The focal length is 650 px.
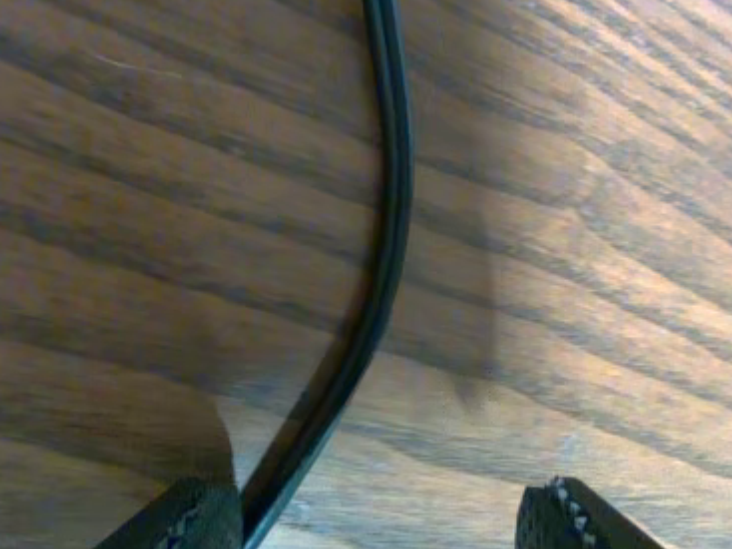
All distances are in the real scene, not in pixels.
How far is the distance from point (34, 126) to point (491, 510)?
9.8 centimetres

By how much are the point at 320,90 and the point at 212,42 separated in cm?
1.6

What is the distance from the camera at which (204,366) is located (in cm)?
9.4

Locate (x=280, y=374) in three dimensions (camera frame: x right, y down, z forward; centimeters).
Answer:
(-1.3, 1.5, 9.9)

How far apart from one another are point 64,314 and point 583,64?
3.58 inches

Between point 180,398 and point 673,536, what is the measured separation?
0.378 ft

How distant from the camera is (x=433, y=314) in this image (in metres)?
0.108

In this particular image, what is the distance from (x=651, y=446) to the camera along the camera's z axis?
13.4cm

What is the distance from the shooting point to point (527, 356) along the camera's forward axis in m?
0.117

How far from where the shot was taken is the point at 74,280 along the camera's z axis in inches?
3.38

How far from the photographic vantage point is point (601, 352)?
0.408 feet

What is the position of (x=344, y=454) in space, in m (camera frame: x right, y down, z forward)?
(-0.004, 0.030, 0.106)

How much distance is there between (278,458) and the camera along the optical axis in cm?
10.1

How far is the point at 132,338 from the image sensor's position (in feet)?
0.295

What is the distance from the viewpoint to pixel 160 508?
8.2 cm

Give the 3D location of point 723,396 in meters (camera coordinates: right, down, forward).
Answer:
(0.079, 0.027, 0.141)

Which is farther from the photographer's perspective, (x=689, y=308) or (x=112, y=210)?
(x=689, y=308)

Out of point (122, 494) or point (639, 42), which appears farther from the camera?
point (639, 42)

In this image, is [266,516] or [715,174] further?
[715,174]
